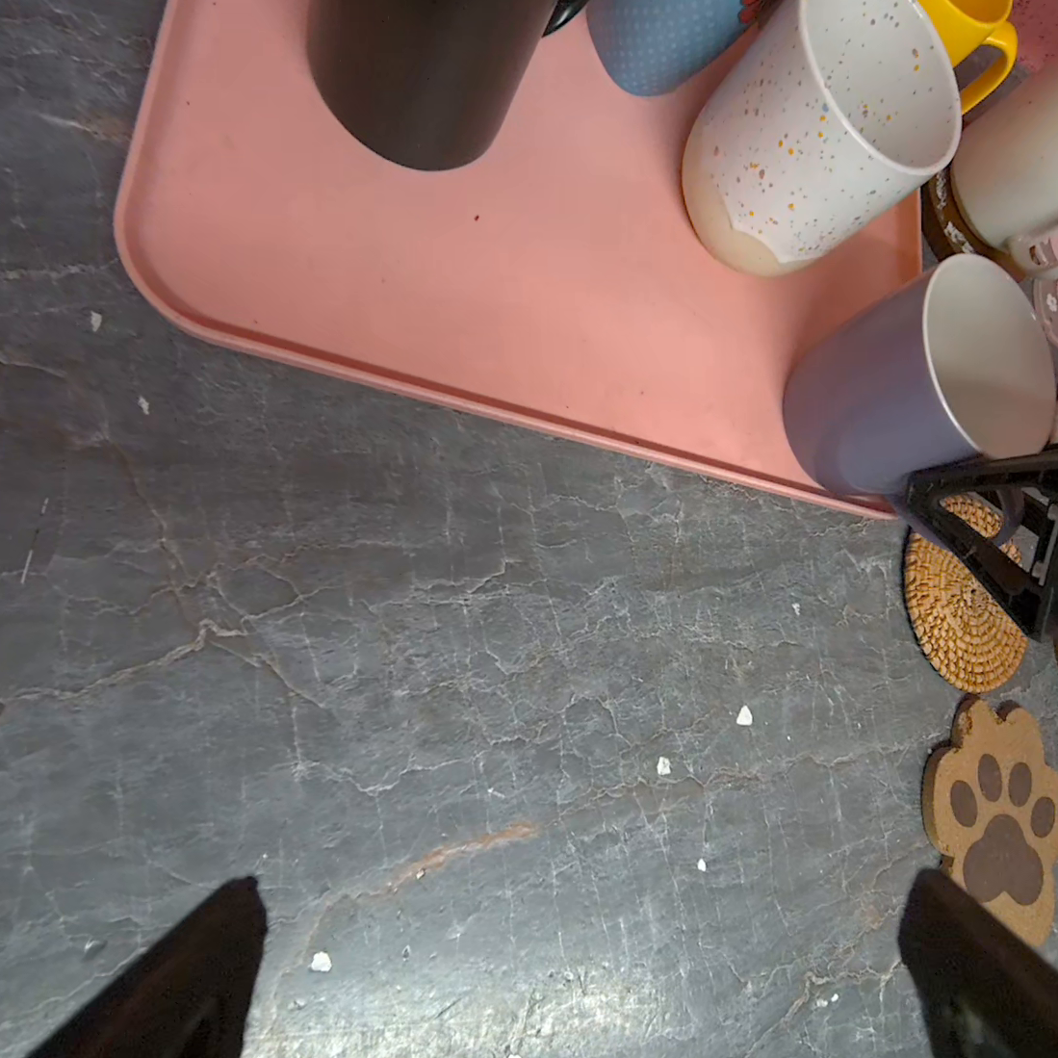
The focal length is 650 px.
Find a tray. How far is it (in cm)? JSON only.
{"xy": [516, 286], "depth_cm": 28.1}
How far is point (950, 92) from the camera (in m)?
0.279
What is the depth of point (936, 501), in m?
0.281
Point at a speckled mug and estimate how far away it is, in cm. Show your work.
Position in the image: (831, 121)
Endpoints: (749, 48), (883, 212)
Span in pixels = √((883 - 749)² + (212 - 48)²) = 212 px
Actual span ≈ 8.2 cm
Depth = focal length · actual span / span in pixels = 650 · 8.2 / 212 = 25.1 cm
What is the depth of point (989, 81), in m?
0.344
